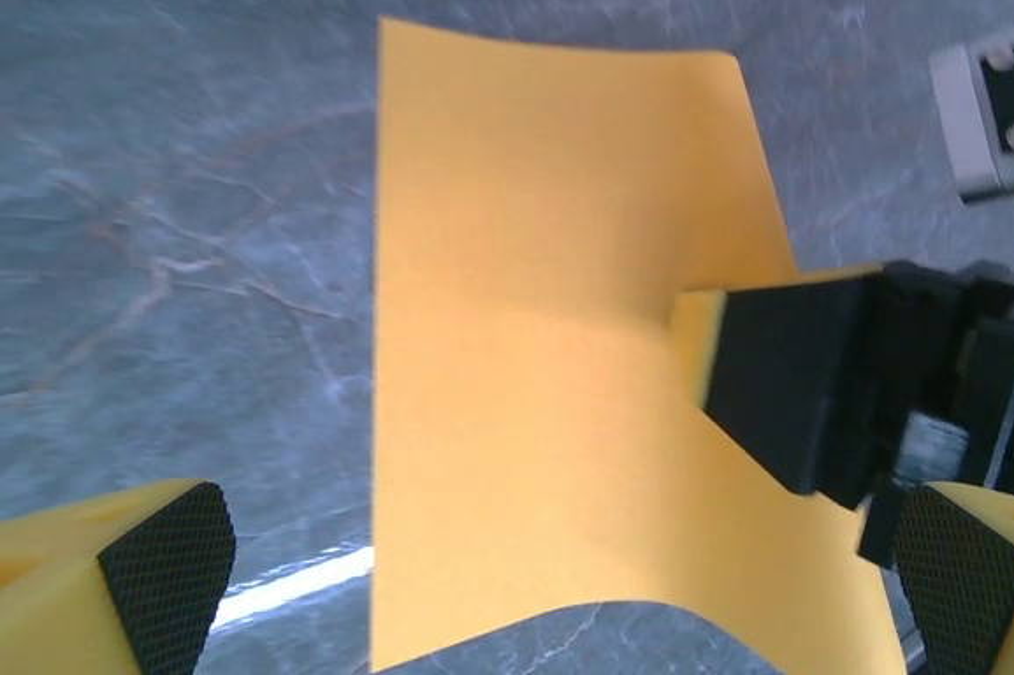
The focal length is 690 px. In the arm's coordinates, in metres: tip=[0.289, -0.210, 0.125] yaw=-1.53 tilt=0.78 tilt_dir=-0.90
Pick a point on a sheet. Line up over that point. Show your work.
Sheet: pixel (545, 359)
Where the gripper would land: (298, 380)
Gap right in the image: about 0.078 m
Gap up in the image: about -0.003 m
Image right, in the arm's axes = (cos(yaw), sin(yaw)) = (cos(-1.53), sin(-1.53)) = (0.041, -0.999)
Image up, in the arm's axes = (-sin(yaw), cos(yaw)) = (0.999, 0.041)
Move = gap right * image right + gap up * image up = 0.078 * (0.041, -0.999) + (-0.003) * (0.999, 0.041) = (0.000, -0.078) m
New position = tip + move = (0.289, -0.210) + (0.000, -0.078) = (0.289, -0.288) m
Distance to move = sqrt(0.000^2 + (-0.078)^2) = 0.078 m
Lined up to begin with (within 0.02 m)? 0.078 >= 0.02, so no
